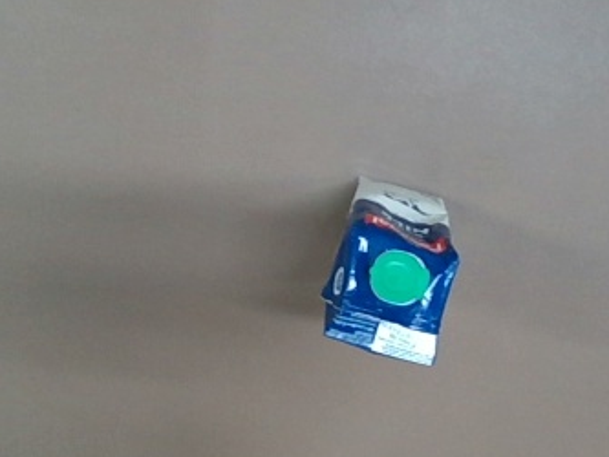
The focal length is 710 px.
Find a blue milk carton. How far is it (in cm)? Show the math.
Location: (395, 265)
Edge pixels: (337, 256), (450, 285)
Size in pixels = √((450 - 337)² + (285 - 256)²) = 117 px
Physical size ≈ 7.1 cm
Depth = focal length × physical size / size in pixels = 710 × 7.1 / 117 = 43.1 cm
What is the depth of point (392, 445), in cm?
65.5
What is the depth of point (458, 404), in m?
0.647
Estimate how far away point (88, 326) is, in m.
0.640
